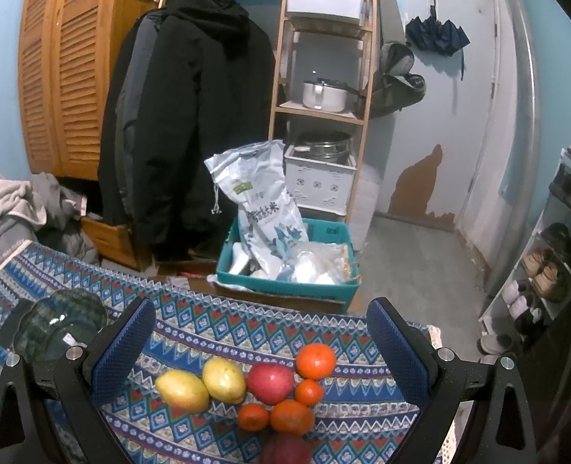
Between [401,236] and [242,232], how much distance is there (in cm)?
119.7

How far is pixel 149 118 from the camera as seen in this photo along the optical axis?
530mm

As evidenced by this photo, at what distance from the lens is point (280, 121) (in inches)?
36.09

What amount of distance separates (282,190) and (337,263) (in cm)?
26.7

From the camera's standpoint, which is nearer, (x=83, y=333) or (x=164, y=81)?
(x=83, y=333)

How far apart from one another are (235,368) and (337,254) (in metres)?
0.344

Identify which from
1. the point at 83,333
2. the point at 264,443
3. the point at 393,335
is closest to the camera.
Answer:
the point at 393,335

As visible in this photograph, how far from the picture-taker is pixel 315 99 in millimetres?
718

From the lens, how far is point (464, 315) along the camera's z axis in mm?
983

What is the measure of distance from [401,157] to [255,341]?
4.741ft

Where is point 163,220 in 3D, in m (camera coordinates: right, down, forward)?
(-0.350, -0.034, 0.678)

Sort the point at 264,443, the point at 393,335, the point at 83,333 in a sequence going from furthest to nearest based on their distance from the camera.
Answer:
the point at 83,333 → the point at 264,443 → the point at 393,335

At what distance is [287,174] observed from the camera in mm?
779

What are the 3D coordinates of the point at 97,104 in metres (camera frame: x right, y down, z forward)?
(-0.610, -0.424, 0.596)

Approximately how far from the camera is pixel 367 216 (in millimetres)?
1199

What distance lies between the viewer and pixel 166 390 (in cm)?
27.4

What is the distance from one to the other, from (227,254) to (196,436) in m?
0.470

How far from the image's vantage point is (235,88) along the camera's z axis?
2.181 ft

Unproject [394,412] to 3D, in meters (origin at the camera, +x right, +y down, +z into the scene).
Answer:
(0.192, 0.302, 0.322)

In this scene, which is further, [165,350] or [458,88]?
[458,88]

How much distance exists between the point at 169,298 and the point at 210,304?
0.271ft

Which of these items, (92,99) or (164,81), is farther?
(92,99)

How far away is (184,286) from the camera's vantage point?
0.805m
